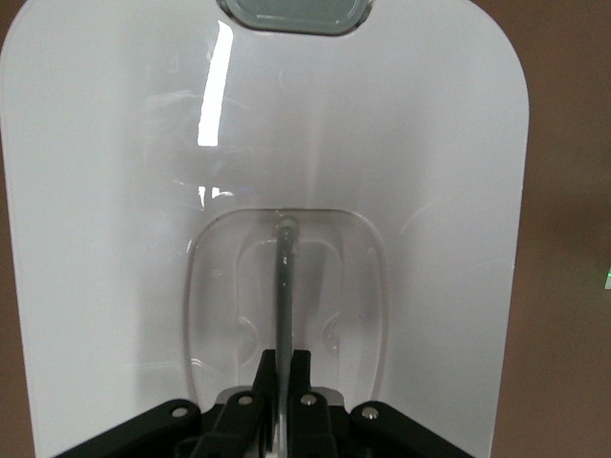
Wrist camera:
Measure the straight-line distance from the point at x=254, y=439 to the point at x=380, y=438. I need it in meters. Return JSON.
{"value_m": 0.03}
Measure the straight-line distance from the point at x=164, y=266 to the point at x=233, y=65. I need it in meters. Return JSON.
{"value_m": 0.11}
Measure the straight-line distance from the point at x=66, y=303 to the point at x=406, y=263. I need it in meters. Return JSON.
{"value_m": 0.18}
What's the camera depth reading for the point at x=233, y=65 in meters? Return JSON.
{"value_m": 0.18}
Say the depth of the point at x=254, y=439. I need it in meters. Return JSON.
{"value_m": 0.10}
Please tell me the depth of the point at x=380, y=438 as seen from the camera. I need it in meters. Return JSON.
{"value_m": 0.10}
